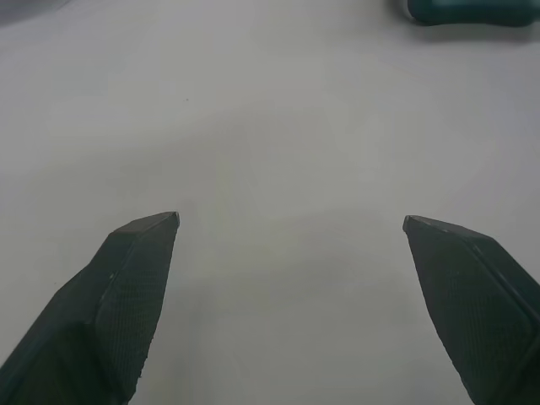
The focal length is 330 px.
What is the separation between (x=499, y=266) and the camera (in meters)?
0.065

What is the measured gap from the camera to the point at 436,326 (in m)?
0.082

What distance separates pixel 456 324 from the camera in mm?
74

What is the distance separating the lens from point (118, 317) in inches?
2.47

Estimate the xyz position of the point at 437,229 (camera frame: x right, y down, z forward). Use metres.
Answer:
(0.041, 0.006, 0.082)

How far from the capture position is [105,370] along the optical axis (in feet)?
0.198

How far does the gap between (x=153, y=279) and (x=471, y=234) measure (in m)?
0.075

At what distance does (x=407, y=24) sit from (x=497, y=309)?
0.634 ft

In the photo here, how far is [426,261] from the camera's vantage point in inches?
3.47

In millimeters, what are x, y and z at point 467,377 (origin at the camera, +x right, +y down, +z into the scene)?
(42, 37, 70)

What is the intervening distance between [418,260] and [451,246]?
18 millimetres

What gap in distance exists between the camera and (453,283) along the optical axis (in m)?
0.075

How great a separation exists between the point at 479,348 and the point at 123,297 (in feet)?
0.236

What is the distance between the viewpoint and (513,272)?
6.4 cm

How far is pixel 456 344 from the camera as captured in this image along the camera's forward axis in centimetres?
7.4

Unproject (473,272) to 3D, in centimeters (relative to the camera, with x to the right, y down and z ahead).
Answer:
(4.3, 1.4, 6.9)
